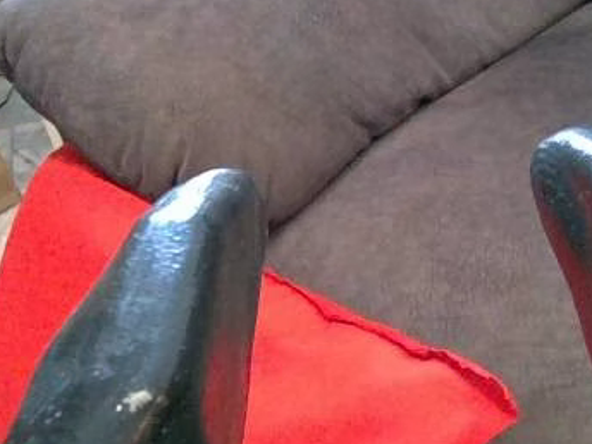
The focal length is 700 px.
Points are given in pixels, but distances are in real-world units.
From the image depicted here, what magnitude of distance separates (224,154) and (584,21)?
40.9 centimetres

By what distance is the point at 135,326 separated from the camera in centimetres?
6.2

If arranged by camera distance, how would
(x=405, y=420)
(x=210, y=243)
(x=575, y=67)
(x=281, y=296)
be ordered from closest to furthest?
(x=210, y=243) → (x=405, y=420) → (x=281, y=296) → (x=575, y=67)

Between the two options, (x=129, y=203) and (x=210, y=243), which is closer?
(x=210, y=243)

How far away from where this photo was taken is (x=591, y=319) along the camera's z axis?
0.286 feet

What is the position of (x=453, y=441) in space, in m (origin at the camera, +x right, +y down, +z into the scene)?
(0.068, 0.095, 0.298)

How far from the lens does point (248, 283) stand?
8.7 centimetres

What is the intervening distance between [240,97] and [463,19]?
234 mm

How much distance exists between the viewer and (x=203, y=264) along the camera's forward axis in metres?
0.07

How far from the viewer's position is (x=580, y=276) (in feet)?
0.29

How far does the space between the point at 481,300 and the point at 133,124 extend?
23.9cm

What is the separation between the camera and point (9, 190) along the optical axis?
1.24 meters

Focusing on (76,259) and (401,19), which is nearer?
(76,259)

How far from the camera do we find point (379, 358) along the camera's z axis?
1.090 feet

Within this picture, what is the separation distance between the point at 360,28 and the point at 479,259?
0.654 feet

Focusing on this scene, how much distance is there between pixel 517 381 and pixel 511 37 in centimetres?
35.7

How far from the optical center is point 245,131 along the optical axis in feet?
1.47

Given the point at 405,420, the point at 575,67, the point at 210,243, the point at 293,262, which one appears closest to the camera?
the point at 210,243

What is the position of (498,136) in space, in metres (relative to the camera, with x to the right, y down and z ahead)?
(0.146, -0.062, 0.493)

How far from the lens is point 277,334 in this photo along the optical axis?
0.36m

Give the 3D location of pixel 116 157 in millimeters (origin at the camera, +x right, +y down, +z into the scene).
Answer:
(-116, -42, 455)

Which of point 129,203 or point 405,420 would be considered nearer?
point 405,420
